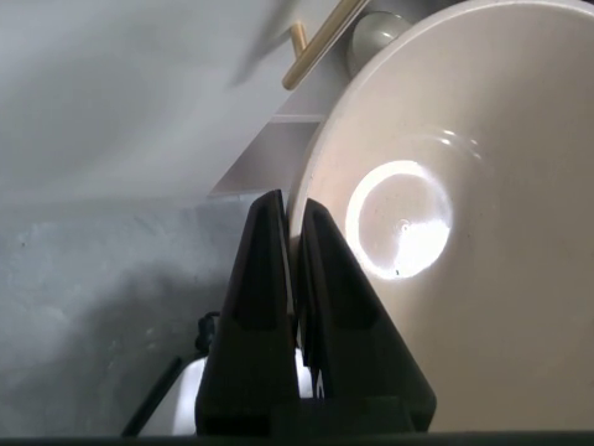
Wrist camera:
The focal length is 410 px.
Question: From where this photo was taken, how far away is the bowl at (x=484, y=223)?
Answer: 18.0 centimeters.

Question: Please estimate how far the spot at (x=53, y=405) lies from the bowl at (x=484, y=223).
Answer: 71.2 centimeters.

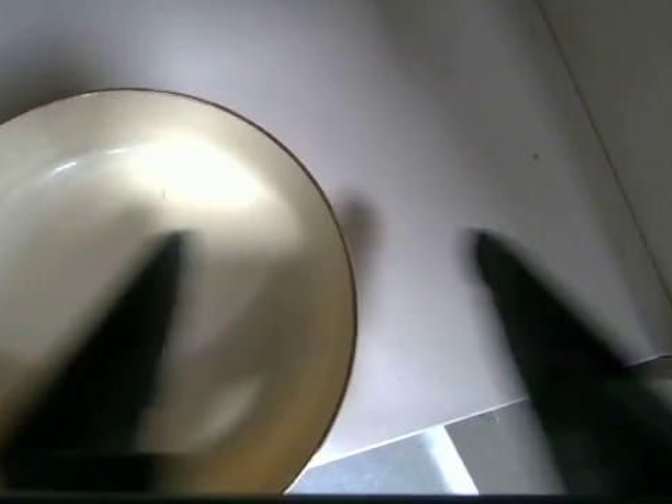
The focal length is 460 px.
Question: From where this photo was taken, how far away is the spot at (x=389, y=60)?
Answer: 19.4 centimeters.

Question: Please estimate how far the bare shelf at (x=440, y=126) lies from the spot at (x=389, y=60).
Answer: 3.5 centimeters.

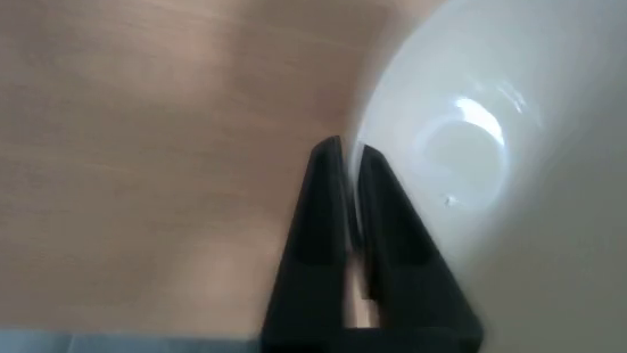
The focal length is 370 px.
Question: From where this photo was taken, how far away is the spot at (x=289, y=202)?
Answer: 17.3 centimeters.

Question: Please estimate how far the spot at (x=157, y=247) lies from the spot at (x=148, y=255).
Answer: 0.5 centimeters.

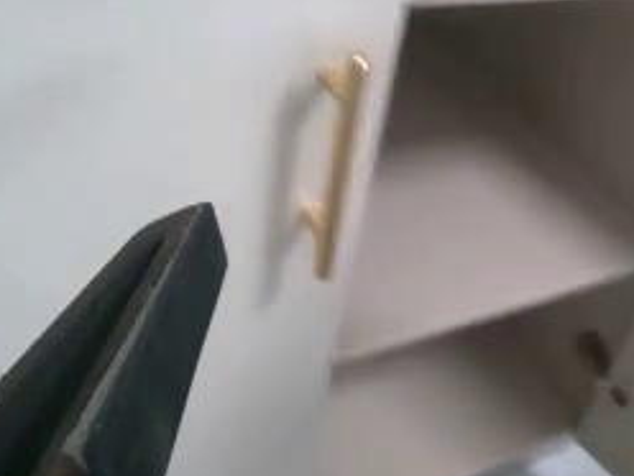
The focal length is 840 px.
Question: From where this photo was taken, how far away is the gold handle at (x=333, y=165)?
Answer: 43.7 centimeters.

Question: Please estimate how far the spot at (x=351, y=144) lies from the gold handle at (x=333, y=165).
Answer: 1.6 centimeters.

